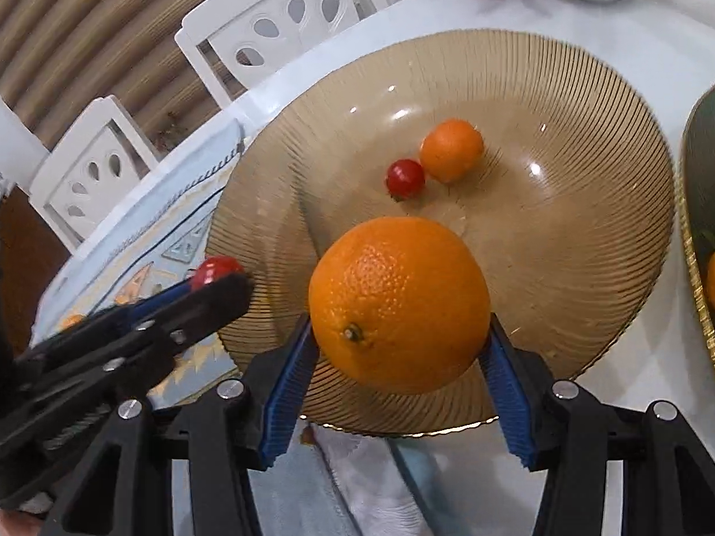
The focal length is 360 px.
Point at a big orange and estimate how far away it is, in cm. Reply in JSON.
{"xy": [400, 310], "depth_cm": 8.9}
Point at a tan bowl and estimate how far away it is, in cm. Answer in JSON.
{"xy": [564, 211], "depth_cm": 19.9}
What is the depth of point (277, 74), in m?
0.503
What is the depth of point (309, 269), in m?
0.239
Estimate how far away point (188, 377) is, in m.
0.228
